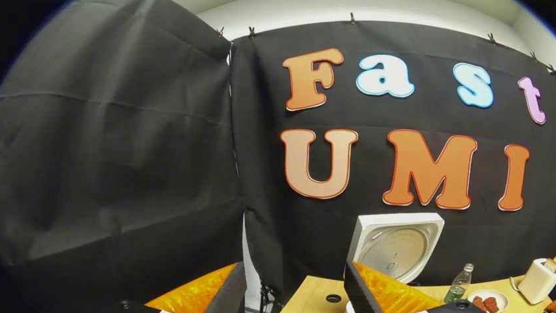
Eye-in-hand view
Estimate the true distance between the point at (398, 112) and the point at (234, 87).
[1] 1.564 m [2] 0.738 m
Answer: 2
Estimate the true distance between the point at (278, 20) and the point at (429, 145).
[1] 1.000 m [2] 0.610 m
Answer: 1
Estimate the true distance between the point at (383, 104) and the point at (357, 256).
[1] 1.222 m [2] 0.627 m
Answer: 2
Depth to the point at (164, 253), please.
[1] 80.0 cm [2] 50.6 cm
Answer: 2
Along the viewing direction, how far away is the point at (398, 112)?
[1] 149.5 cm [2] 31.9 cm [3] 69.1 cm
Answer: 3
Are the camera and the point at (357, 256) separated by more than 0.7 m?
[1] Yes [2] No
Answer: 2
